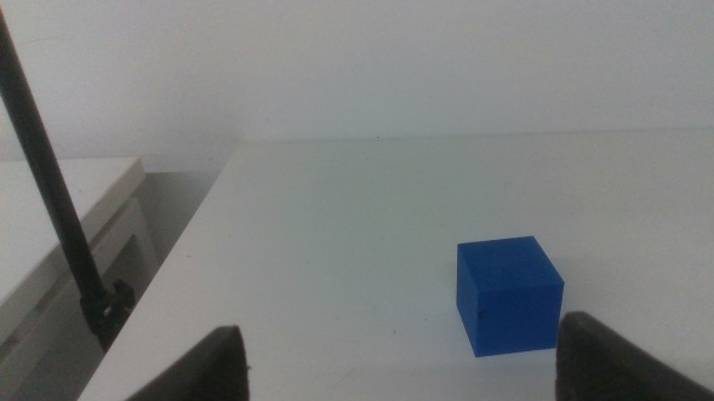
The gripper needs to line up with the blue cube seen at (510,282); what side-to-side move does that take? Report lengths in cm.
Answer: 7 cm right.
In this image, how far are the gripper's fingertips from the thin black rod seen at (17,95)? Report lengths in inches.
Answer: 16 in.
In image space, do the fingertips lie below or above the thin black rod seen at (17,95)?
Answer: Below.
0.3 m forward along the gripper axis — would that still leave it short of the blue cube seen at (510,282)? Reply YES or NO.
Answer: NO.
